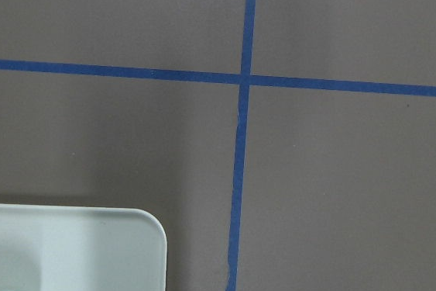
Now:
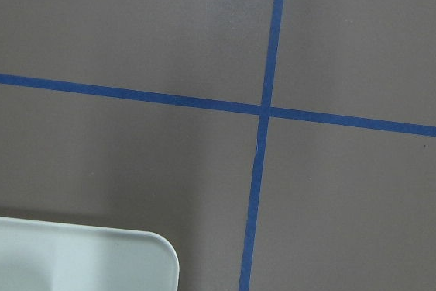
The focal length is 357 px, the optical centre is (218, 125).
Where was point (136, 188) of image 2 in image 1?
[119, 166]
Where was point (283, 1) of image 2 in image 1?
out of view
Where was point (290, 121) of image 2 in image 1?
[271, 88]
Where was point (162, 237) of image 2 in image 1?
[148, 213]
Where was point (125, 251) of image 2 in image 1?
[112, 229]
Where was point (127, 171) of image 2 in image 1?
[108, 149]
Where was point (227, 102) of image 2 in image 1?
[206, 72]
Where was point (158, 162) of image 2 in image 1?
[139, 138]
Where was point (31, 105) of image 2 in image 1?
[5, 89]
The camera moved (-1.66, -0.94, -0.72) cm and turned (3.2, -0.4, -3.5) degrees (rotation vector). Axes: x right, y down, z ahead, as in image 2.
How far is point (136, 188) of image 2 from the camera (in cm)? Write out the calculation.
Match in image 1: (119, 166)
Lens distortion: small
Corrected for the turn = (119, 166) rotated by (-3.2, 0.4, 3.5) degrees = (118, 180)
Disparity in x = 118 - 136 = -18 px
Pixels from centre = 118 - 218 = -100 px
Depth = (focal length * move right - pixels from centre * move ahead) / disparity = (357 * (-1.66) - (-100) * (-0.72)) / (-18) = (-592.62 - 72) / (-18) = -664.62 / (-18) = 36.9 cm
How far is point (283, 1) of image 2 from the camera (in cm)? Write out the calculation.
Match in image 1: out of view, so can't triangulate
Depth: about 37.6 cm
